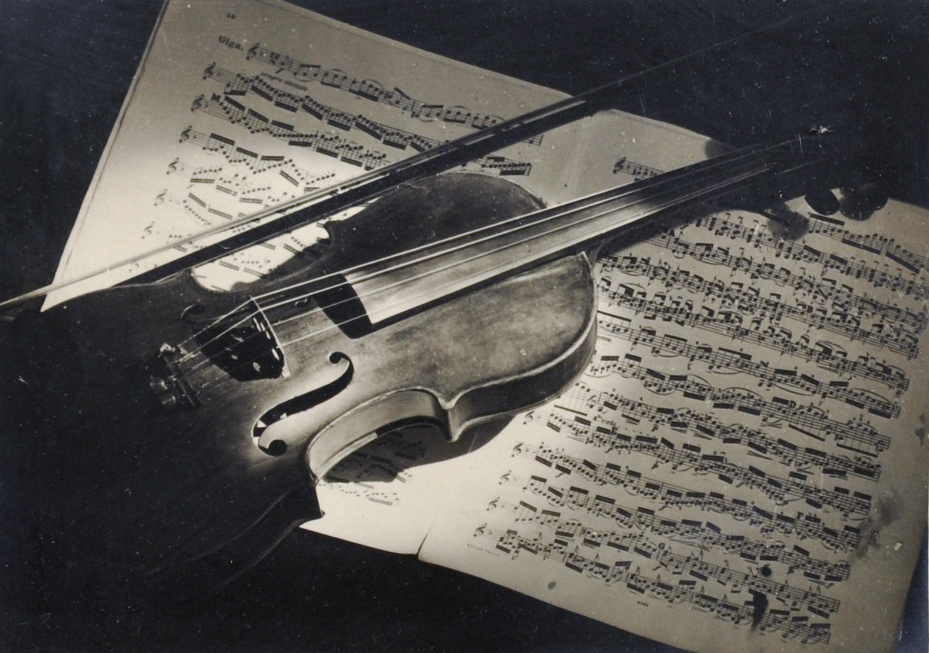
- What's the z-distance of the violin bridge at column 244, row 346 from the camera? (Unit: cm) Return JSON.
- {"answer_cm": 46.7}
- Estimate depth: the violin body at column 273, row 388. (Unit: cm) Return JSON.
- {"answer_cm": 46.2}
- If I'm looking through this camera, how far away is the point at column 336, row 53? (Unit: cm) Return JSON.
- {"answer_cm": 55.7}
